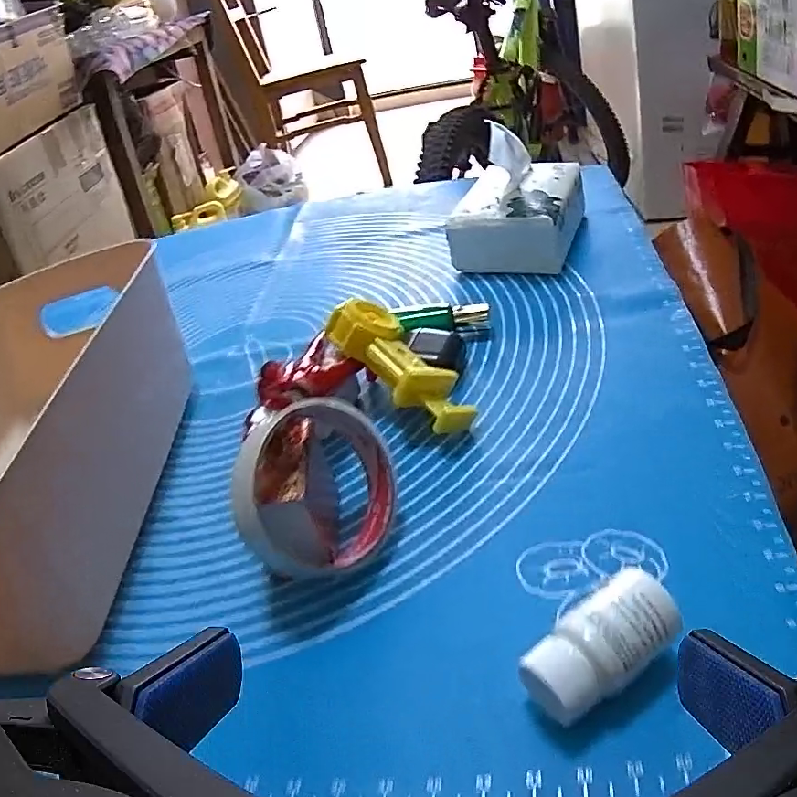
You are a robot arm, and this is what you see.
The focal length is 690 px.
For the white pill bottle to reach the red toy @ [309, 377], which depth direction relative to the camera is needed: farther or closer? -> Farther.
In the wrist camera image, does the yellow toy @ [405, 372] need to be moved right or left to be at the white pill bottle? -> Right.
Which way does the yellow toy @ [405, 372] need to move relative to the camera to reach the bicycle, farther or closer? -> Farther.
